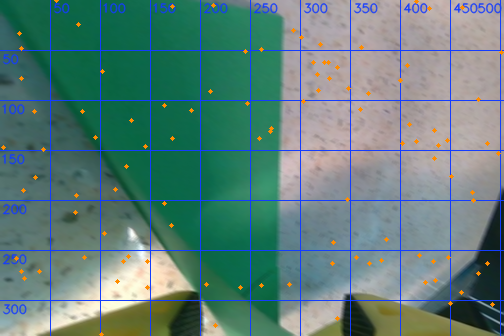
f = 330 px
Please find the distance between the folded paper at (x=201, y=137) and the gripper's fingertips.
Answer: 5.6 cm
